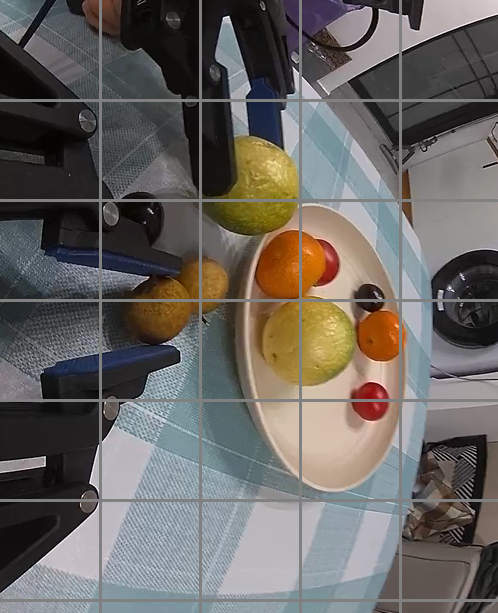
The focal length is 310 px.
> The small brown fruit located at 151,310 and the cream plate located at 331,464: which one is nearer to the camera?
small brown fruit
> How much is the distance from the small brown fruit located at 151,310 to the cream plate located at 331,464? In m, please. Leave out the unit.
0.161
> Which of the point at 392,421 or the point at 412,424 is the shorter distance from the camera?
point at 392,421
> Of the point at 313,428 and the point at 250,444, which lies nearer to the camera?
point at 250,444
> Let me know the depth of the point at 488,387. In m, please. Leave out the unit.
0.851
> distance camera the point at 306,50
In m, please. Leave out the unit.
1.095
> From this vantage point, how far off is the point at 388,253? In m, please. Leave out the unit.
0.357
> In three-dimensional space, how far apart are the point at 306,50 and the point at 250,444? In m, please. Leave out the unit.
1.620
